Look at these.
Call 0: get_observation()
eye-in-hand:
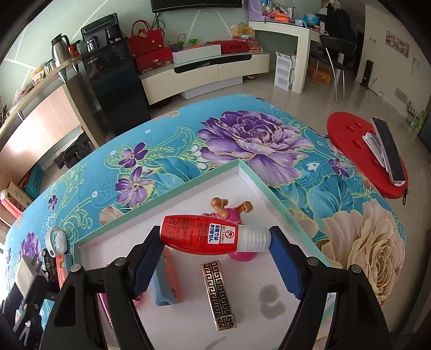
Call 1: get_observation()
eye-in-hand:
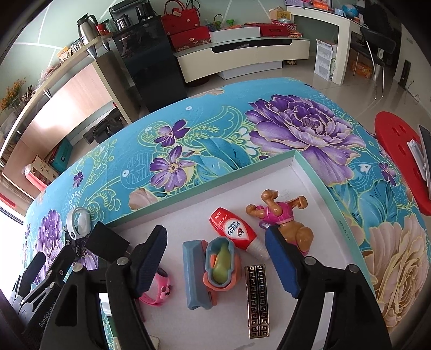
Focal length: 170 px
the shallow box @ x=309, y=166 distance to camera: 16.9 centimeters
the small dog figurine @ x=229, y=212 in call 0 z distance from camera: 17.5 centimeters
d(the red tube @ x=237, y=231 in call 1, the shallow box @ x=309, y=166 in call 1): 11.2 centimeters
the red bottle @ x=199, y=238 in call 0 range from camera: 10.3 centimeters
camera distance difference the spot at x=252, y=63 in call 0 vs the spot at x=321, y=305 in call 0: 123.3 centimeters
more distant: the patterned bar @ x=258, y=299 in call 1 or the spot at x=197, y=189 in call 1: the spot at x=197, y=189 in call 1
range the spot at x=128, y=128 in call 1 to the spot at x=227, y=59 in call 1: 110.3 centimeters
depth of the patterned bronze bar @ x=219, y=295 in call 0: 14.3 centimeters
